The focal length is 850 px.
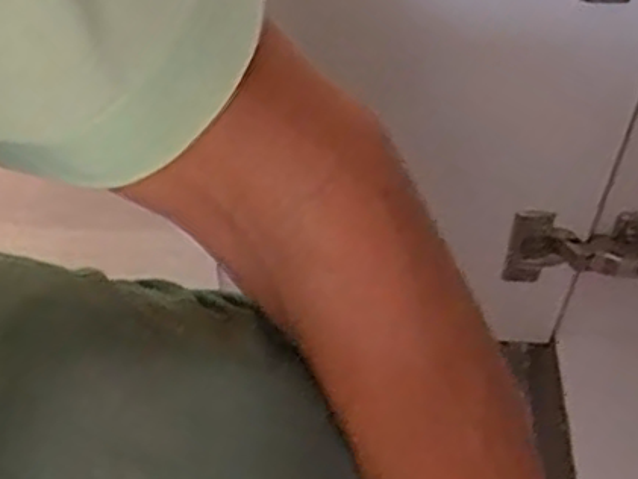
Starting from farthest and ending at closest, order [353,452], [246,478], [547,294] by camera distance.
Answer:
[547,294]
[353,452]
[246,478]

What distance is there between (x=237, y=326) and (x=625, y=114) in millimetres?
291

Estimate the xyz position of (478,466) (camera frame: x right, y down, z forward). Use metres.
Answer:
(0.049, 0.070, 0.260)

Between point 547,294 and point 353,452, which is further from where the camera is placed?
point 547,294

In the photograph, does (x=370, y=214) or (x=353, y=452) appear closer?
(x=370, y=214)

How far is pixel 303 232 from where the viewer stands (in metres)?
0.242

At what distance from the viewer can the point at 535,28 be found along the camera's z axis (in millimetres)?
437

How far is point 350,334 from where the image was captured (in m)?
0.249

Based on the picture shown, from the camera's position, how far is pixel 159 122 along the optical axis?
0.218 m

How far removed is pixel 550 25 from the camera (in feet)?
1.418

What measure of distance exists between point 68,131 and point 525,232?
1.232 feet

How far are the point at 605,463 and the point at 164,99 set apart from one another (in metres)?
0.574

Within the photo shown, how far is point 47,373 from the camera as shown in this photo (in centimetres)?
25.4

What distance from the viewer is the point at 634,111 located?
0.477 metres

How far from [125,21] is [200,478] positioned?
12.0 cm

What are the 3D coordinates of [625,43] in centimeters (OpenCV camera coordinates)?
(15.5, -9.9, 43.7)

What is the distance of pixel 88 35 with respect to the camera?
0.669ft

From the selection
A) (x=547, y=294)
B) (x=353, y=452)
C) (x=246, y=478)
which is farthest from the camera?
(x=547, y=294)

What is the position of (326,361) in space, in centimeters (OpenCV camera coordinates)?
(0.2, 3.7, 25.7)

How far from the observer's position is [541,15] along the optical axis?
429 mm

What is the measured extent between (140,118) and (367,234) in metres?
0.069
